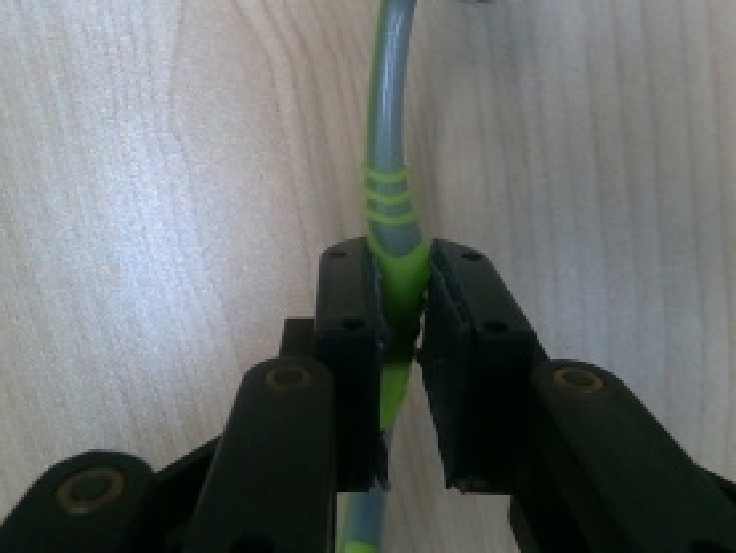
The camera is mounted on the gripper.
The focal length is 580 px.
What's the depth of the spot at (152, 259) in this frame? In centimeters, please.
The camera is 12.4 cm from the spot at (152, 259).

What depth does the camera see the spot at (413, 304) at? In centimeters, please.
Depth: 9.2 cm.

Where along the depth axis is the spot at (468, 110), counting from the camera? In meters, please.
0.121 m.

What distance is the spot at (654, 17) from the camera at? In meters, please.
Close to 0.119 m.

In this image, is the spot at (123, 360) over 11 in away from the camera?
No

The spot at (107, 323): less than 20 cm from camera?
Yes

